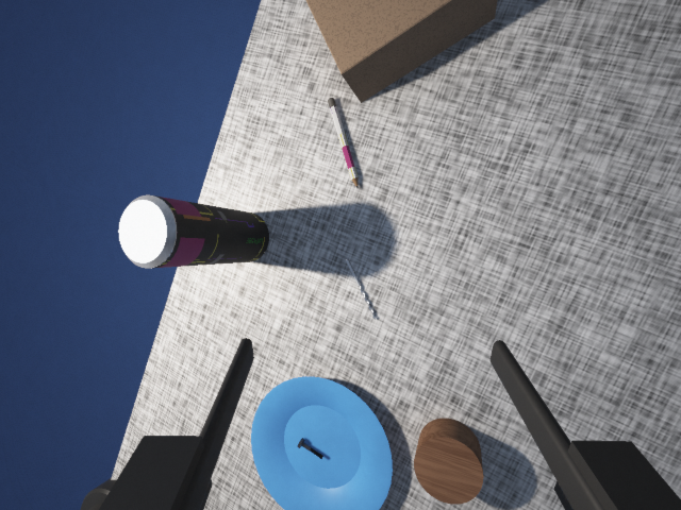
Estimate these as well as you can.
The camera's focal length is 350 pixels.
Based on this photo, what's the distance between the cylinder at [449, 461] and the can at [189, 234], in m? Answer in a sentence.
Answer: The actual distance between the cylinder at [449, 461] and the can at [189, 234] is close to 0.268 meters.
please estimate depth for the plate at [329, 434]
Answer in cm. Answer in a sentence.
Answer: The estimated depth of the plate at [329, 434] from the camera is 34.4 centimeters.
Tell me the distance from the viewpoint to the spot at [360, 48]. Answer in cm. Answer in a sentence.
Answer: Seen from the camera, the spot at [360, 48] lies at a depth of 27.2 centimeters.
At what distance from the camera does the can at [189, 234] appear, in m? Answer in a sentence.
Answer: Relative to the camera, the can at [189, 234] sits at a depth of 0.257 meters.
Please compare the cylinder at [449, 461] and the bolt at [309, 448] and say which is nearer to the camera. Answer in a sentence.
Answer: Measured from the camera, the closer of the cylinder at [449, 461] and the bolt at [309, 448] is the cylinder.
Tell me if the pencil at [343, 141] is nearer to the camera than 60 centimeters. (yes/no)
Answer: Yes
